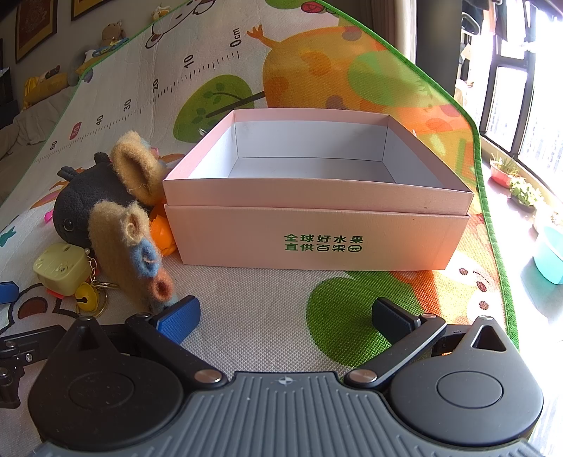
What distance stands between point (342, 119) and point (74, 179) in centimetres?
29.1

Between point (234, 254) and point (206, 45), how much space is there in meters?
0.456

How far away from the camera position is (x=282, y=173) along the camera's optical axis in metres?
0.295

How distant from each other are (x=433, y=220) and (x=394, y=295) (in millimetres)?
55

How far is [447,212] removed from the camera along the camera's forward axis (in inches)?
5.65

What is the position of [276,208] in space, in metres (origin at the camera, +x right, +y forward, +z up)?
(-0.005, 0.150, 0.016)

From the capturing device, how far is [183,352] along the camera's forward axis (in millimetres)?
66

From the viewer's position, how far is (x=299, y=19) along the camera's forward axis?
34.5 centimetres

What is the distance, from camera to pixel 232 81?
388 millimetres

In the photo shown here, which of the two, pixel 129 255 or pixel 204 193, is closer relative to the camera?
pixel 129 255

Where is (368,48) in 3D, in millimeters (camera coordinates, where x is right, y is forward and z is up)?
(137, 335, 313)

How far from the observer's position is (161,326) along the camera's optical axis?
9.0 centimetres

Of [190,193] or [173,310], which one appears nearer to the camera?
[173,310]

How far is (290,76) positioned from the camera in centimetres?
36.1

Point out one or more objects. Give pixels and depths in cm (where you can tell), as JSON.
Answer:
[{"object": "pink cardboard box", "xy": [317, 232], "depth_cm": 15.8}, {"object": "teal tub", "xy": [551, 253]}, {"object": "orange toy", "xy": [163, 234], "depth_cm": 16.5}]

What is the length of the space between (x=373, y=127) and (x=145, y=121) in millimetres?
446

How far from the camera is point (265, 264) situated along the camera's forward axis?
0.177 metres
